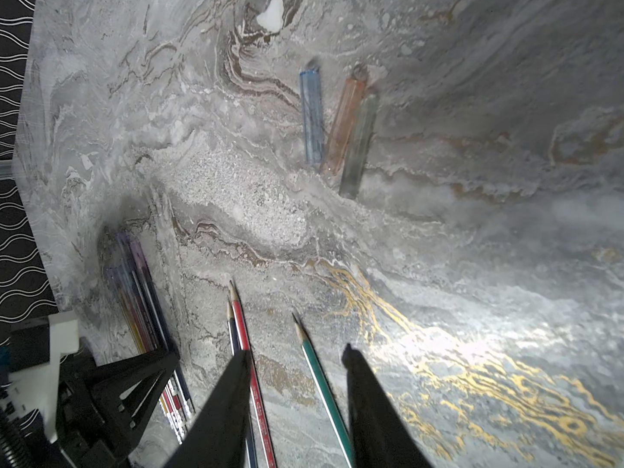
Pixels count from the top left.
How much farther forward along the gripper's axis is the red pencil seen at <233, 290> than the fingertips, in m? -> Approx. 0.119 meters.
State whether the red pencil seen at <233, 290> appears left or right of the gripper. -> Left.
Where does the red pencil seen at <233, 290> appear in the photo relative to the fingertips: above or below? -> Above.
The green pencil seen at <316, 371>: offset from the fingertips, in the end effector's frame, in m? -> Right: 0.009 meters, then down: 0.095 meters, then forward: 0.065 meters.
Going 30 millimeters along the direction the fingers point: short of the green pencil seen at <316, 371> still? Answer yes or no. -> Yes.
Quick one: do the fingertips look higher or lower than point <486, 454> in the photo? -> Higher.
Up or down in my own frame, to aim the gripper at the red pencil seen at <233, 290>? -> Down.
